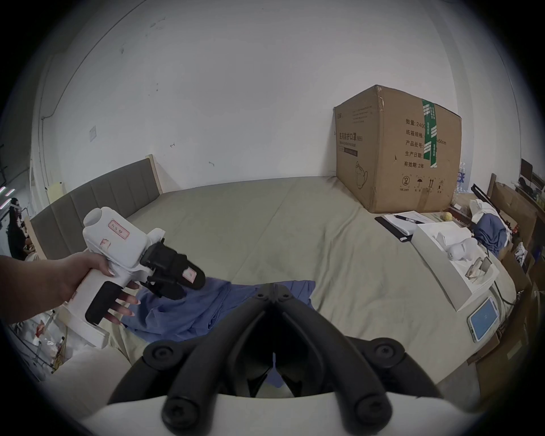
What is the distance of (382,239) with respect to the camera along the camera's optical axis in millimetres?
417

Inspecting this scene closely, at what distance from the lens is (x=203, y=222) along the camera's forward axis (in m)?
0.628

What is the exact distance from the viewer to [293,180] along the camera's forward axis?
1053 millimetres

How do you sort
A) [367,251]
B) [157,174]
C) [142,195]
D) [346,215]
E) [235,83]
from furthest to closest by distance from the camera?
[157,174]
[142,195]
[235,83]
[346,215]
[367,251]

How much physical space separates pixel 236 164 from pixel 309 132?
57.7cm

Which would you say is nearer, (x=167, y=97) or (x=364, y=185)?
(x=364, y=185)

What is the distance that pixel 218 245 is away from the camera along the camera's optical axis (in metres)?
0.476

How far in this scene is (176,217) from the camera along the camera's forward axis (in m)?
0.720

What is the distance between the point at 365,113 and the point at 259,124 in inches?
28.11

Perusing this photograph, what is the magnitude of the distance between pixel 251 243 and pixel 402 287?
42.1 cm

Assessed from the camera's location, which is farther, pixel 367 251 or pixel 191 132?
pixel 191 132

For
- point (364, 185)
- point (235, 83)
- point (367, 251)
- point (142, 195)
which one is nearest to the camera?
point (367, 251)

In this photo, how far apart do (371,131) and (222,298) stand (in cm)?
71.7

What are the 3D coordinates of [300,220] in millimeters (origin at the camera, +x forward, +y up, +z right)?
(567, -9, 99)

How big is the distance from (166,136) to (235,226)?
1.132m

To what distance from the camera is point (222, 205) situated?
77.3 centimetres

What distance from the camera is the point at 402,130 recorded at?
402 mm

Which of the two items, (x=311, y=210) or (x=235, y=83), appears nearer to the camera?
(x=311, y=210)

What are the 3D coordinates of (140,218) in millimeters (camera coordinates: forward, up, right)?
(771, -4, -798)

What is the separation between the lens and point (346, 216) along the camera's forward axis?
56.2 centimetres

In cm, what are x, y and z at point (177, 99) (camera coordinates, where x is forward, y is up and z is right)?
(89.4, 93.1, -74.5)

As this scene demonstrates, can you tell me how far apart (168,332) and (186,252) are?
0.285 metres

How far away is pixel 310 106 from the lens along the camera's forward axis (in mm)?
903
